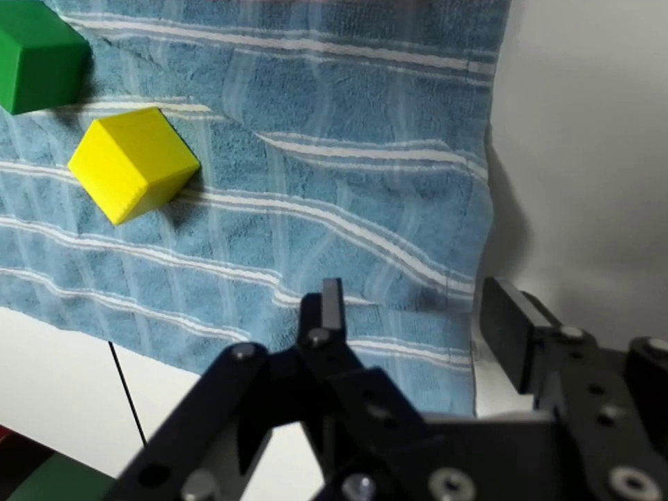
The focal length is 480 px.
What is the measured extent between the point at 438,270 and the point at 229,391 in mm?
151

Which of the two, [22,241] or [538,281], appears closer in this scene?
[538,281]

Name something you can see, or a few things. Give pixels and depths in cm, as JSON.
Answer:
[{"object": "cloth", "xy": [271, 175], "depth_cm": 28.5}]

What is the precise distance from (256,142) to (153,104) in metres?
0.082

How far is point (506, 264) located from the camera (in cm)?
25.9

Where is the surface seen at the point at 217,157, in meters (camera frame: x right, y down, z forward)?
(-0.073, -0.058, 0.296)

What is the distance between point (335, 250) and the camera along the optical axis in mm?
270

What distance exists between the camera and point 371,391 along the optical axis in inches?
3.80

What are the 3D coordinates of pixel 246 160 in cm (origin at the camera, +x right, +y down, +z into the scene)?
(-5.3, -5.5, 28.7)

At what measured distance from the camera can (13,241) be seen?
17.76 inches

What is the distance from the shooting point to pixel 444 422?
0.091 meters

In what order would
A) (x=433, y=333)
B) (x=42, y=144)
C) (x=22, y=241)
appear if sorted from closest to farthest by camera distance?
1. (x=433, y=333)
2. (x=42, y=144)
3. (x=22, y=241)

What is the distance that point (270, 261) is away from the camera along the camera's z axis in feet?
1.031

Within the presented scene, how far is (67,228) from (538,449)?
1.356ft

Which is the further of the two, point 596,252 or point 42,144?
point 42,144

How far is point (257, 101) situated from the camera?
0.254m

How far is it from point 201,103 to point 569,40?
195mm

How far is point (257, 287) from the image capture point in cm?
33.1
